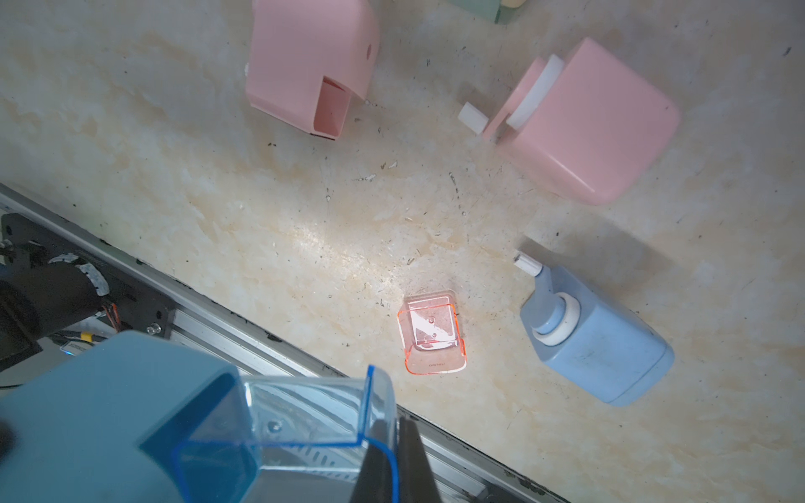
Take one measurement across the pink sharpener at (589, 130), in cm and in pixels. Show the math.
True span ≈ 7.6 cm
Opposite edges: (522, 78), (643, 171)
Span in the image = √((643 − 522)² + (171 − 78)²) = 153 px
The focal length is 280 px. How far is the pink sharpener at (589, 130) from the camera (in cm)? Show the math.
Depth = focal length × true span ÷ span in the image = 280 × 7.6 ÷ 153 = 13.9 cm
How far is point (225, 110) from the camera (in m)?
0.24
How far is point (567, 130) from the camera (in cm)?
14.2
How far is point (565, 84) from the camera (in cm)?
13.6
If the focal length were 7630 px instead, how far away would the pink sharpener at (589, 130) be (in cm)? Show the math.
Depth = focal length × true span ÷ span in the image = 7630 × 7.6 ÷ 153 = 379.0 cm
